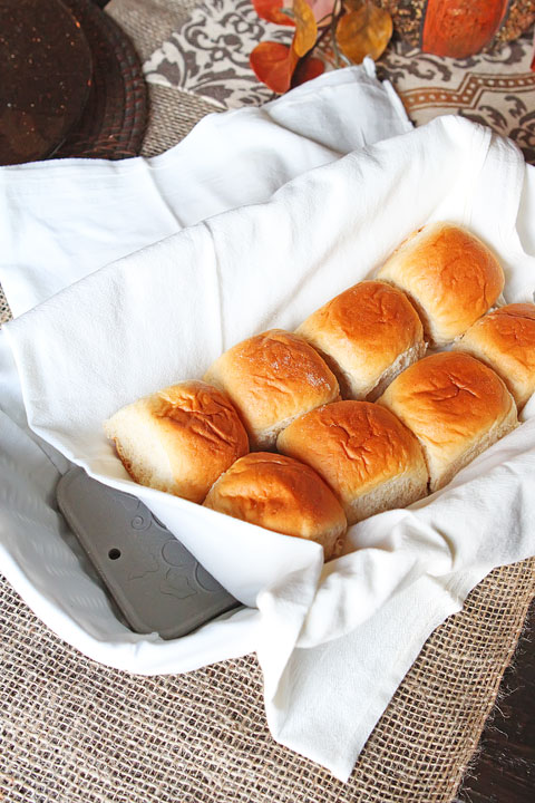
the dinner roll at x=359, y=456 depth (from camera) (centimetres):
48.2
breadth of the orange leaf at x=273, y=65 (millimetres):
32
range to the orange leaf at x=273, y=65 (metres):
0.697
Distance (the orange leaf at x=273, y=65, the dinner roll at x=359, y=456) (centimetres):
31.5
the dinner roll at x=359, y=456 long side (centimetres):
6.3
